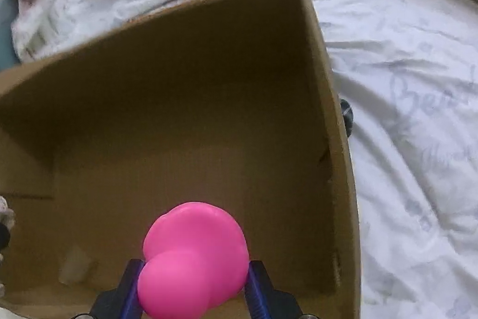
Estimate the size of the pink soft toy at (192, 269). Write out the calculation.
Actual span ≈ 4.2 cm
Edge pixels: (159, 217), (216, 307)
Apparent span = √((216 − 159)² + (307 − 217)²) = 107 px
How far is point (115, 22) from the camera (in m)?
0.504
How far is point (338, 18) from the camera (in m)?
0.282
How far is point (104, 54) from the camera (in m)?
0.171
